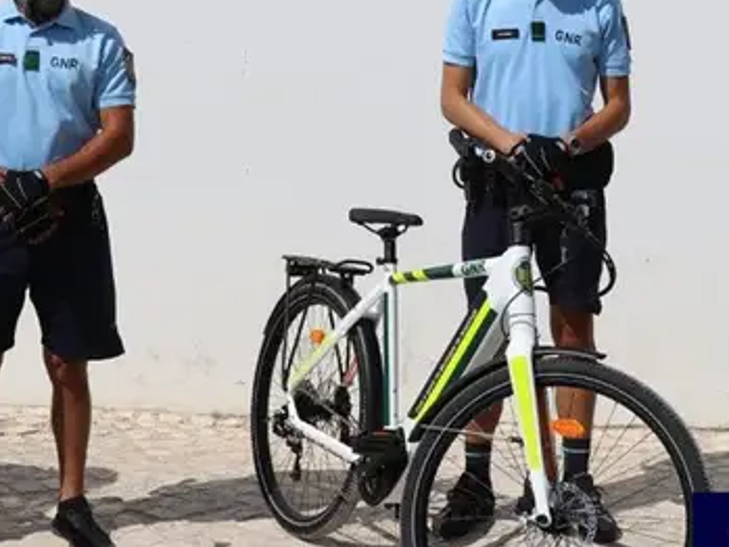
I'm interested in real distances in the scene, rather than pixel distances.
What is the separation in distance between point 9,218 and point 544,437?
1.64m

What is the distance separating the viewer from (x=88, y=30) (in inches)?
176

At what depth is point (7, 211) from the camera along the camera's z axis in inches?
167

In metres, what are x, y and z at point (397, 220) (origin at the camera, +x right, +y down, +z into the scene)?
(0.10, -0.16, 4.61)

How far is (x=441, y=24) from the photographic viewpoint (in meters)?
6.27

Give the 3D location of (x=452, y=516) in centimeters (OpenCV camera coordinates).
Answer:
(23, 64, 412)

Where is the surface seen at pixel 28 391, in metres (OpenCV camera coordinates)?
(-1.45, 0.51, 6.60)

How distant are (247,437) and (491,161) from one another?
2.27m

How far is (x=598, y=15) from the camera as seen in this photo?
4.63 meters

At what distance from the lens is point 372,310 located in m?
4.59

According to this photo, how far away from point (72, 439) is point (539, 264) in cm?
153

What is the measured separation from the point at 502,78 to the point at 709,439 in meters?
2.31

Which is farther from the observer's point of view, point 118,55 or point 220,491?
point 220,491

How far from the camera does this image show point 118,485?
5.49 metres

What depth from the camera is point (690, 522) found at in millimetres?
3535

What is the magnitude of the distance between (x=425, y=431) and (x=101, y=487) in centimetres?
198

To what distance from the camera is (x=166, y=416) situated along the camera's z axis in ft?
21.4

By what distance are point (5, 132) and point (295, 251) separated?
2159 mm

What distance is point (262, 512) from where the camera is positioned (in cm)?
523
